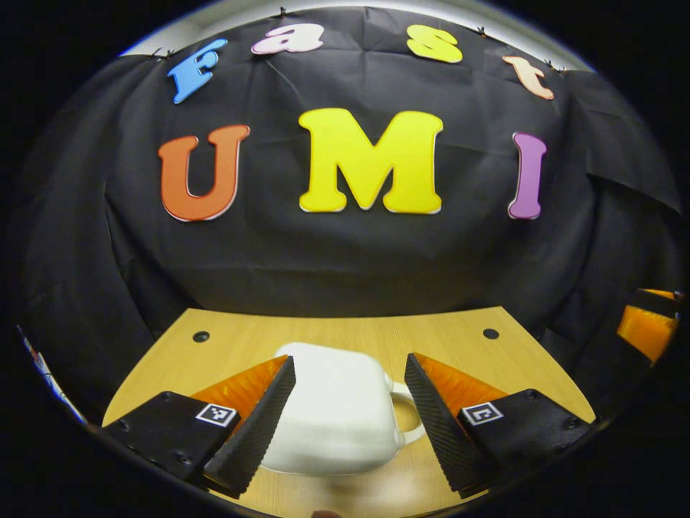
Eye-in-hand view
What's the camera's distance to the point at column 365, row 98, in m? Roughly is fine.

about 0.44 m

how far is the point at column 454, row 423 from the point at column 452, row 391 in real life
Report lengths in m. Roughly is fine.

about 0.03 m

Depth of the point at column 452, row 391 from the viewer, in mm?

about 88 mm

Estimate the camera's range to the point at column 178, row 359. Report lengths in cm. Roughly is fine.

about 42 cm

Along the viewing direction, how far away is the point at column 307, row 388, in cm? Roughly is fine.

about 26 cm

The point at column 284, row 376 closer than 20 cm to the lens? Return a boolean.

true

